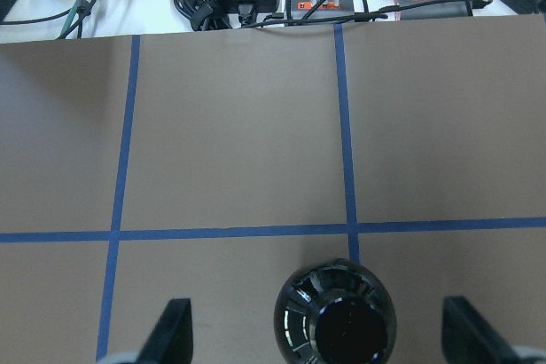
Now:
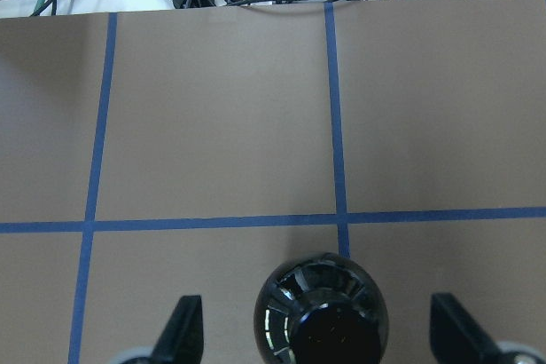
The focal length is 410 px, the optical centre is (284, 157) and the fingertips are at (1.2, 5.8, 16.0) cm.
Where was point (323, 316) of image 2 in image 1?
[339, 309]
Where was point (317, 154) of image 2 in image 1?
[328, 168]
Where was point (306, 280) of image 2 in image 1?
[320, 282]
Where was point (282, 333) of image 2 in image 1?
[300, 331]
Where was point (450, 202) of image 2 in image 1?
[456, 213]
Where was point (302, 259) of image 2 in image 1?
[316, 265]
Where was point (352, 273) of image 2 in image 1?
[363, 277]
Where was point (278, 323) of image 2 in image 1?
[297, 322]
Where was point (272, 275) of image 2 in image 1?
[289, 280]
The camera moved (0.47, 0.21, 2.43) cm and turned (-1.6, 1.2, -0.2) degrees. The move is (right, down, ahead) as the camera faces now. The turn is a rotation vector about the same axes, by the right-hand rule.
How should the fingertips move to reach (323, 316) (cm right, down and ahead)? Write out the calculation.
Match in image 1: (339, 309)
Lens distortion: small
Corrected for the turn = (339, 309) rotated by (1.6, -1.2, 0.2) degrees = (329, 296)
Parallax in y = 296 − 316 = -20 px
Pixels from centre = 296 − 157 = 139 px
Depth = (focal length × move down − pixels from centre × move ahead) ÷ parallax = (410 × 0.21 − 139 × 2.43) ÷ (-20) = (86.1 − 337.77) ÷ (-20) = -251.67 ÷ (-20) = 12.6 cm
Right of the camera = (x − centre x) × depth ÷ focal length = (323 − 284) × 12.6 ÷ 410 = 1.2 cm
Down from the camera = (y − centre y) × depth ÷ focal length = (316 − 157) × 12.6 ÷ 410 = 4.9 cm
Offset = (right, down, depth) − fingertips = (1.2, 4.9, 12.6) − (1.2, 5.8, 16.0) = (0.0, -0.9, -3.4) cm
Would closing now pinch that exact spot? maybe
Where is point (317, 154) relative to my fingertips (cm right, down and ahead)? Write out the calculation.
Match in image 1: (328, 168)
Lens distortion: small
Corrected for the turn = (328, 168) rotated by (1.6, -1.2, 0.2) degrees = (319, 157)
Parallax in y = 157 − 154 = 3 px, too small to triangulate
Depth by eye ≈ 40.0 cm
Right of the camera = (x − centre x) × depth ÷ focal length = (317 − 284) × 40.0 ÷ 410 = 3.2 cm
Down from the camera = (y − centre y) × depth ÷ focal length = (154 − 157) × 40.0 ÷ 410 = -0.3 cm
Offset = (right, down, depth) − fingertips = (3.2, -0.3, 40.0) − (1.2, 5.8, 16.0) = (2.0, -6.1, 24.0) cm
Would closing now pinch that exact spot? no
